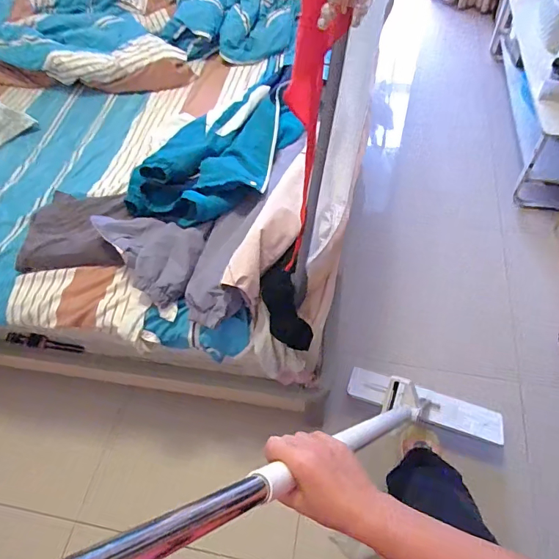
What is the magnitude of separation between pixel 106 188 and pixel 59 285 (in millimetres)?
318

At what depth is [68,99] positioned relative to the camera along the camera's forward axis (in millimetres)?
1391

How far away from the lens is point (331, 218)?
0.91 m

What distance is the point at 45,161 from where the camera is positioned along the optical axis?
1.25 metres

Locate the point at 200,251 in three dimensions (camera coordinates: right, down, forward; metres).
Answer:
(-0.172, -0.060, 0.927)

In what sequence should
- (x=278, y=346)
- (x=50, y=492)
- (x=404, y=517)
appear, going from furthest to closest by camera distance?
(x=50, y=492), (x=278, y=346), (x=404, y=517)

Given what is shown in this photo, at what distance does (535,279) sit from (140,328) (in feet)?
4.22

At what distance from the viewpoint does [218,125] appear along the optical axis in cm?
106.8

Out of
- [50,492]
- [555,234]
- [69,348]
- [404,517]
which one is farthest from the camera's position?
[555,234]

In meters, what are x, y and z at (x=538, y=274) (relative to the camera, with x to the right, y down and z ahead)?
(0.883, -0.016, 1.451)

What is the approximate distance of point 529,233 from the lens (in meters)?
1.57

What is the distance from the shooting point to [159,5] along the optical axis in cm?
157.4

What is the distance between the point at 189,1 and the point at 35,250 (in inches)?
38.47

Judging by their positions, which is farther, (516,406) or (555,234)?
(555,234)

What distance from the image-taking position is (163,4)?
157.2 centimetres

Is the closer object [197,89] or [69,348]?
[69,348]

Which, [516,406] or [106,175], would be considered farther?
[516,406]

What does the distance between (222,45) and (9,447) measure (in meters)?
1.47

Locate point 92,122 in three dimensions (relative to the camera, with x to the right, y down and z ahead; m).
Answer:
(-0.580, -0.489, 1.323)

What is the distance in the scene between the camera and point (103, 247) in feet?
3.31

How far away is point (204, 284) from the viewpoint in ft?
2.83

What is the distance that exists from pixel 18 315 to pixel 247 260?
57.5cm

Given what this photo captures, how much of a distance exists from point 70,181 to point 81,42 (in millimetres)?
570
